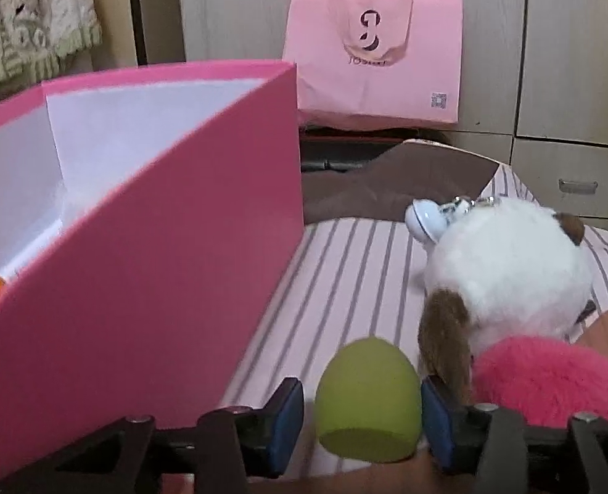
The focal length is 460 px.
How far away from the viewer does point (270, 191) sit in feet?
0.73

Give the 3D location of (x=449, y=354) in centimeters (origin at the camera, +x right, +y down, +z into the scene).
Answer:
(4.7, 3.4, 14.0)

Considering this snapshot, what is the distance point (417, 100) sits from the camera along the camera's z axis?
734 millimetres

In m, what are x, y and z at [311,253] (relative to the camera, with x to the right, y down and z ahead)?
(0.004, 0.004, 0.277)

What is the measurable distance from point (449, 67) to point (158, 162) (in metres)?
0.71

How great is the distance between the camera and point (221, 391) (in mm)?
187

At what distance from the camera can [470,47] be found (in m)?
0.80

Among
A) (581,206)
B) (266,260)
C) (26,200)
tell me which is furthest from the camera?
(581,206)

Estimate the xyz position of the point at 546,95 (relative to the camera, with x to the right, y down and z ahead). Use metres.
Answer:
(0.491, -0.324, 0.824)

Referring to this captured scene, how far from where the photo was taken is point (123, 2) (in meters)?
0.95

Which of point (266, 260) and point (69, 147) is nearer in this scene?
point (266, 260)

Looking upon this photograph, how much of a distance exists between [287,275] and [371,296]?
50mm

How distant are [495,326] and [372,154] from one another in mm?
640

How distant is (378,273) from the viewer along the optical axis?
25.5 centimetres

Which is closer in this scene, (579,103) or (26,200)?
(26,200)

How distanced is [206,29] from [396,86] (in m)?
0.42

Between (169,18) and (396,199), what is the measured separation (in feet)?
2.62

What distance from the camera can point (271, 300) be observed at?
0.795 feet

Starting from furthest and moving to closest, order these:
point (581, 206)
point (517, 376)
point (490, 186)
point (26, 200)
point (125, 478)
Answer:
point (581, 206)
point (490, 186)
point (26, 200)
point (517, 376)
point (125, 478)

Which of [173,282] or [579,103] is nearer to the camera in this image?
[173,282]

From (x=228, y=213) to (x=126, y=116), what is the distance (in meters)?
0.16

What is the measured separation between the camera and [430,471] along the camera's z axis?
15.1 centimetres

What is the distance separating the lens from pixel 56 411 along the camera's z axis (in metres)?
0.09
